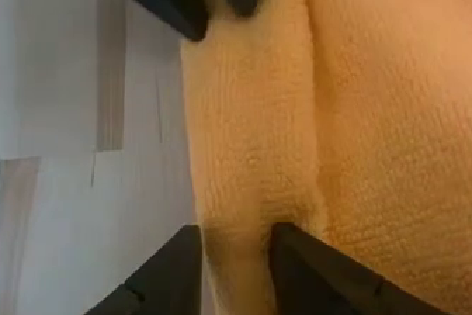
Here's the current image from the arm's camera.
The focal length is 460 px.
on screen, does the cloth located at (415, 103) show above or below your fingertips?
Above.
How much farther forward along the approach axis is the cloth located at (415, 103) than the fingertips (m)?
0.006 m.
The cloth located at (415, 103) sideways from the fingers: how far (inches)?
1.6 in right.
